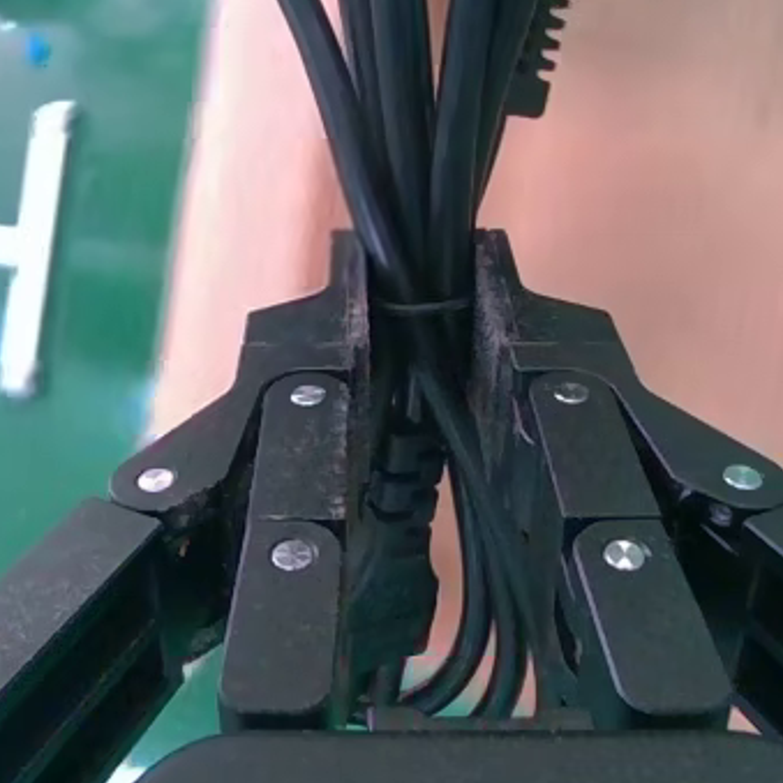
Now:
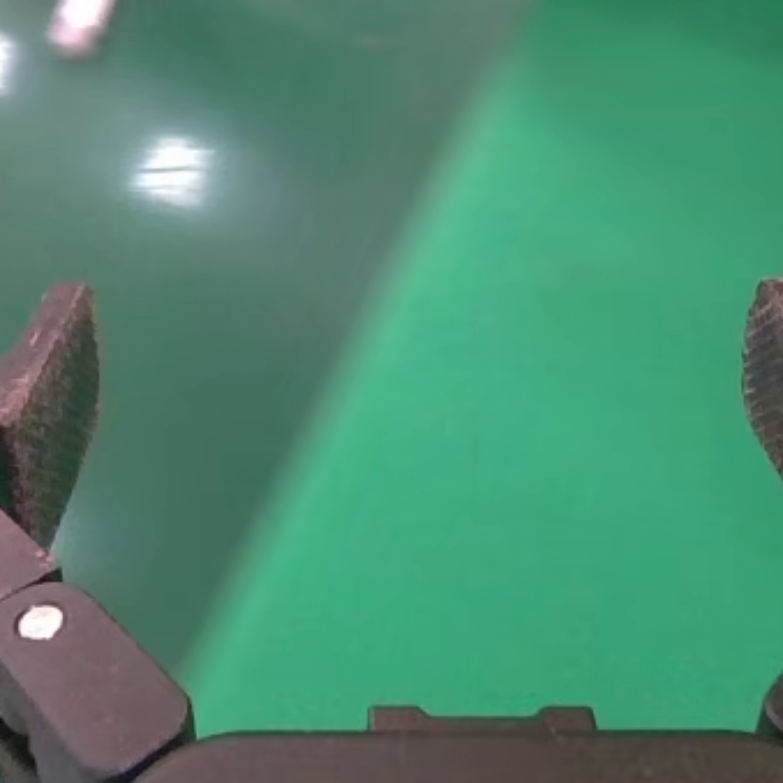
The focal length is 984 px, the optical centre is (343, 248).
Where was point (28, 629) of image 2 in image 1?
on the gripper
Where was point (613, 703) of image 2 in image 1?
out of view
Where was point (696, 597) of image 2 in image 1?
out of view
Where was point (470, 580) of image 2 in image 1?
out of view
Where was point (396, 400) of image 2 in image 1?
out of view
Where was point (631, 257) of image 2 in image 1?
out of view
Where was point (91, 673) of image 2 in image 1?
on the gripper
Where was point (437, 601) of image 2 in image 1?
out of view
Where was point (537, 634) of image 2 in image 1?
out of view
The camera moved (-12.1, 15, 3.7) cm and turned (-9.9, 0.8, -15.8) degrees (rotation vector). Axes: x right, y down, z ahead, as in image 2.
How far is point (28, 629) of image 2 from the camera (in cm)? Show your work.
Same point in image 1: it moves with the camera, so can't triangulate
Depth ≈ 8.4 cm
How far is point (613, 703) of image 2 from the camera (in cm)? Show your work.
Same point in image 1: out of view, so can't triangulate
Depth ≈ 26.3 cm
